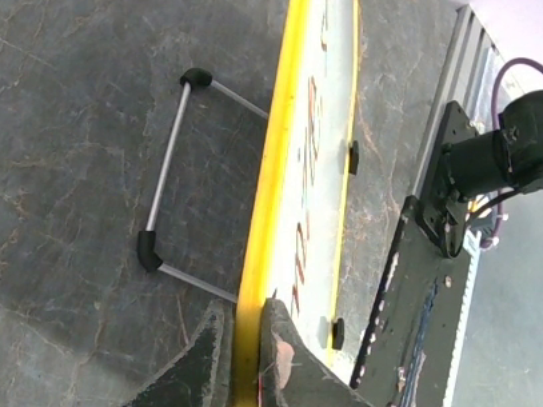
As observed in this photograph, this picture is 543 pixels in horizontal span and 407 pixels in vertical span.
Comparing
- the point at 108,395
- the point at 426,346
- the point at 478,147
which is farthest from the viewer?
the point at 478,147

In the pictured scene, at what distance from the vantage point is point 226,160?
0.421 metres

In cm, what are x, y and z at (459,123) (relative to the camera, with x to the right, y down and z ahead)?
(22.1, -9.3, 69.1)

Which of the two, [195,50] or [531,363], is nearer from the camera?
[195,50]

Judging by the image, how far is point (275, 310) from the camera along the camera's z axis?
131 millimetres

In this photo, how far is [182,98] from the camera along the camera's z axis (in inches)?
15.98

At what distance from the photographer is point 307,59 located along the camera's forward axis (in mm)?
186

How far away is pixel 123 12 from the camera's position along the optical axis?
39.2cm

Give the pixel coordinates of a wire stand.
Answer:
(168, 158)

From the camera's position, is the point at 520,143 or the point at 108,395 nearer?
the point at 108,395

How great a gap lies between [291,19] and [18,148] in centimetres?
19.8

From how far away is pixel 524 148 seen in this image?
551mm

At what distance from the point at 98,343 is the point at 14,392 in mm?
52

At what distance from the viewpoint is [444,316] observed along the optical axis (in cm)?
57.1

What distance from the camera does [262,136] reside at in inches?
17.88

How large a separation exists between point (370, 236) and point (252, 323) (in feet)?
1.333

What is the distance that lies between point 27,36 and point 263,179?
247 mm

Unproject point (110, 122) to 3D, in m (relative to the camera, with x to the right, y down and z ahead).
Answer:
(-0.101, -0.050, 0.360)
